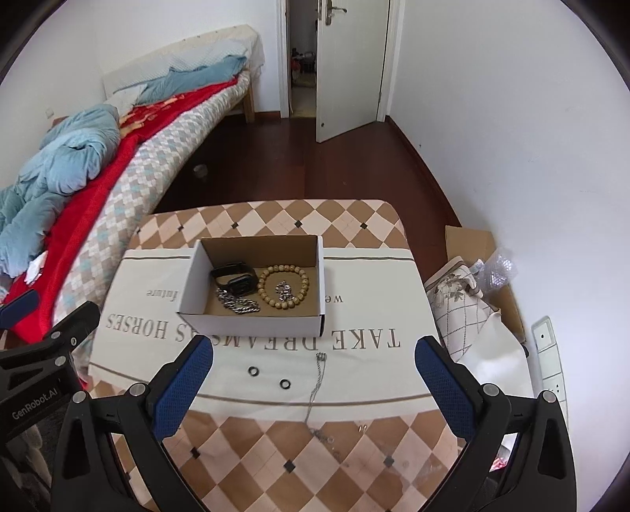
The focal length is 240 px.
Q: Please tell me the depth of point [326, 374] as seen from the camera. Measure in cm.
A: 28.9
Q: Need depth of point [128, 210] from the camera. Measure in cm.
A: 48.5
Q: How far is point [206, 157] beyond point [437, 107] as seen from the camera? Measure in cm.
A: 44.7
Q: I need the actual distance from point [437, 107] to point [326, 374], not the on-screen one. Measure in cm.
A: 144.6
